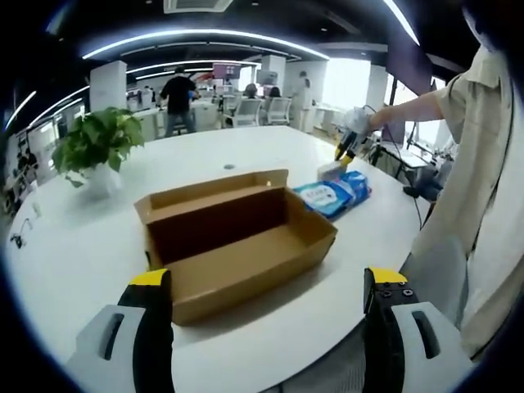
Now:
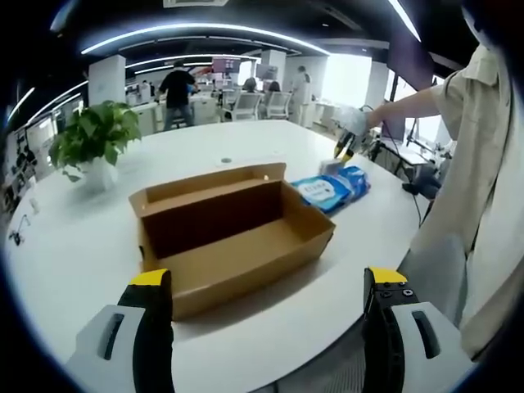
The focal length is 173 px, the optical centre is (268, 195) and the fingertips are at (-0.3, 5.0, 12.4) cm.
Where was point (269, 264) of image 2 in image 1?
[274, 269]
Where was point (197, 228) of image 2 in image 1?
[202, 233]
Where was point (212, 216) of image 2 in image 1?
[217, 222]
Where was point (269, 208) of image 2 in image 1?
[273, 214]
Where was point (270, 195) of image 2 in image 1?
[273, 201]
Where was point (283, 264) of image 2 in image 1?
[287, 269]
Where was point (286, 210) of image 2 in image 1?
[289, 216]
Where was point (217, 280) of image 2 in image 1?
[223, 285]
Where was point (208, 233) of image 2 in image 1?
[213, 239]
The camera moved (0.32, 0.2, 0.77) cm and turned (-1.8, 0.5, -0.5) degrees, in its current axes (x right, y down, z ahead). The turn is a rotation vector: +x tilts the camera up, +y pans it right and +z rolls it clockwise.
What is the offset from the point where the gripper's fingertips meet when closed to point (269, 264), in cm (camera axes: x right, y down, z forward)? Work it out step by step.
Same point in image 1: (274, 269)
Lens distortion: small
With the camera's turn undone = (274, 269) rotated by (1.8, -0.5, 0.5) degrees = (272, 263)
Shift in x = 272 - 269 = 3 px, too small to triangulate
Estimated depth ≈ 20.9 cm
Right of the camera ≈ 0.2 cm
Down from the camera ≈ 8.9 cm
Offset = (right, down, depth) - fingertips = (0.2, 8.9, 20.9) - (-0.3, 5.0, 12.4) = (0.5, 3.9, 8.5) cm
Is that point where the fingertips would close? no
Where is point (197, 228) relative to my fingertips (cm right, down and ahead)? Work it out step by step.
Same point in image 1: (202, 233)
Lens distortion: small
With the camera's turn undone = (202, 233) rotated by (1.8, -0.5, 0.5) degrees = (200, 227)
Shift in x = 200 - 197 = 3 px, too small to triangulate
Estimated depth ≈ 29.7 cm
Right of the camera ≈ -13.1 cm
Down from the camera ≈ 6.1 cm
Offset = (right, down, depth) - fingertips = (-13.1, 6.1, 29.7) - (-0.3, 5.0, 12.4) = (-12.8, 1.1, 17.3) cm
Is that point where the fingertips would close? no
